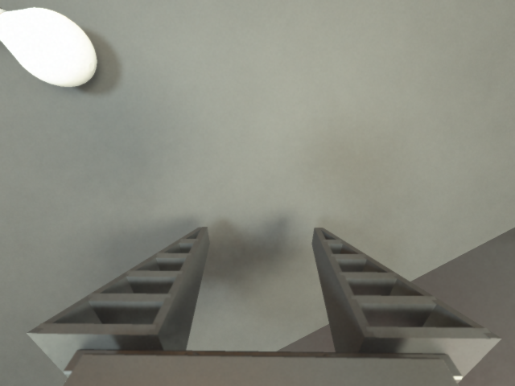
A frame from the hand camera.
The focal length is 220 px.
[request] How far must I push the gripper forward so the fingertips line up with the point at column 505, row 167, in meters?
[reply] Roughly 0.049 m
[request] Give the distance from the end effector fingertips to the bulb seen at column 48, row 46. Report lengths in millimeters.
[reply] Roughly 113 mm
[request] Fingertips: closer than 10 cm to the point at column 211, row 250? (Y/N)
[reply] Y
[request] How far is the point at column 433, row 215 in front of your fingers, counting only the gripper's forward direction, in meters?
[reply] Roughly 0.039 m
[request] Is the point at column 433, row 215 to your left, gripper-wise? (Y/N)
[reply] N
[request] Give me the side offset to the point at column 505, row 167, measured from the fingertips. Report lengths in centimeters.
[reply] Right: 16.3 cm
